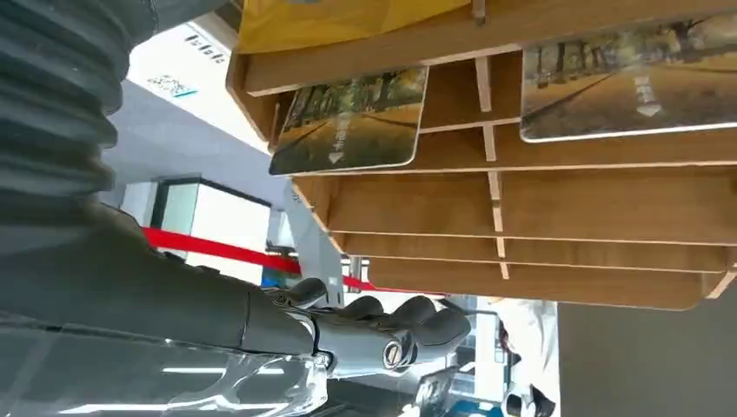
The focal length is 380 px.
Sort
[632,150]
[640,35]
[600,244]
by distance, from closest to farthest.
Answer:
[640,35], [632,150], [600,244]

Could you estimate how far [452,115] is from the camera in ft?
0.471

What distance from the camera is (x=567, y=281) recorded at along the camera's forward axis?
21.9 centimetres

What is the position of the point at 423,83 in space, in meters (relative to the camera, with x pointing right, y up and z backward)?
(0.018, 0.042, -0.124)

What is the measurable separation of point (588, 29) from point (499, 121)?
0.039 metres

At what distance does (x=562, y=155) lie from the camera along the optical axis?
147mm

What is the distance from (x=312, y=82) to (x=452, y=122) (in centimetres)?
5.6

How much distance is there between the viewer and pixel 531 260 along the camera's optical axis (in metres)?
0.205

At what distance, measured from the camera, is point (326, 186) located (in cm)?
22.8

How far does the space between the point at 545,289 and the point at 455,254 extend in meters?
0.057

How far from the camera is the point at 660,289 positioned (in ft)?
0.657

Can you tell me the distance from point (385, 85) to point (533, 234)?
108 millimetres

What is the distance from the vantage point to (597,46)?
0.103 m

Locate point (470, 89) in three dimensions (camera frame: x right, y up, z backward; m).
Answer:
(0.039, 0.047, -0.145)

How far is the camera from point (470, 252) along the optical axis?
22.1cm

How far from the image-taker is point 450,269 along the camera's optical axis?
0.248 metres

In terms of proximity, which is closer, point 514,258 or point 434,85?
point 434,85

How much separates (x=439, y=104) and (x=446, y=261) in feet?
0.424

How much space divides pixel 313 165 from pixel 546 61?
0.077 metres

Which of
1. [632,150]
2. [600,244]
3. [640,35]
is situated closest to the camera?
[640,35]

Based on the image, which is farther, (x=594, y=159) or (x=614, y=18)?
(x=594, y=159)

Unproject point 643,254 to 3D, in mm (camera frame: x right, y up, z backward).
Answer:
(138, -22, -188)

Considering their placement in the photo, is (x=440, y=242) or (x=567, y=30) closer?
(x=567, y=30)
